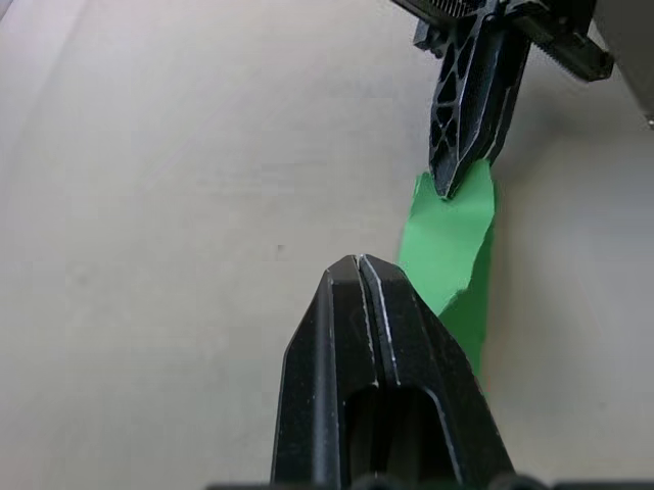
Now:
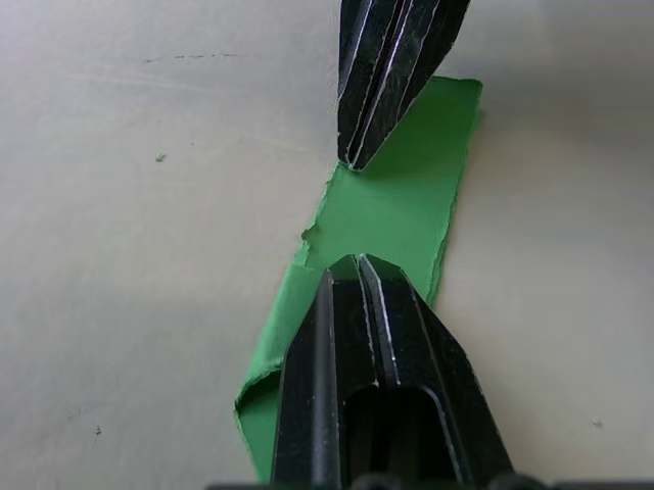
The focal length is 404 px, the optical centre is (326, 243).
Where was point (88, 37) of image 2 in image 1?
[208, 155]
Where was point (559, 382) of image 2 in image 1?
[580, 382]
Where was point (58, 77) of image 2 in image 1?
[196, 190]
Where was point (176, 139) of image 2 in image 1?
[290, 231]
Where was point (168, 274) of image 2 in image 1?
hidden
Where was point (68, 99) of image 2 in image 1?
[208, 207]
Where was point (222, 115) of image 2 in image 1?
[319, 210]
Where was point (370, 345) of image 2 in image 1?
on the gripper
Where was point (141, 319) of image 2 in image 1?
hidden
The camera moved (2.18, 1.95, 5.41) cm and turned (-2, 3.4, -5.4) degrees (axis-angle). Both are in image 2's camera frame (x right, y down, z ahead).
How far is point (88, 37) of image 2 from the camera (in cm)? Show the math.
Match in image 1: (208, 155)
Lens distortion: small
Without the rotation = (208, 155) rotated by (2, -3.4, 5.4) degrees = (190, 126)
Shift in x = 190 − 88 = 102 px
Pixels from centre = 190 − 326 = -136 px
Depth = (focal length × move right − pixels from centre × move ahead) ÷ shift = (404 × 2.18 − (-136) × 5.41) ÷ 102 = (880.72 − (-735.76)) ÷ 102 = 1616.48 ÷ 102 = 15.8 cm
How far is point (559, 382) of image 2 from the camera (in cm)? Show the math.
Match in image 1: (580, 382)
Lens distortion: small
Without the rotation = (580, 382) rotated by (2, -3.4, 5.4) degrees = (532, 383)
Shift in x = 532 − 559 = -27 px
Pixels from centre = 532 − 326 = 206 px
Depth = (focal length × move right − pixels from centre × move ahead) ÷ shift = (404 × 2.18 − 206 × 5.41) ÷ (-27) = (880.72 − 1114.46) ÷ (-27) = -233.74 ÷ (-27) = 8.7 cm
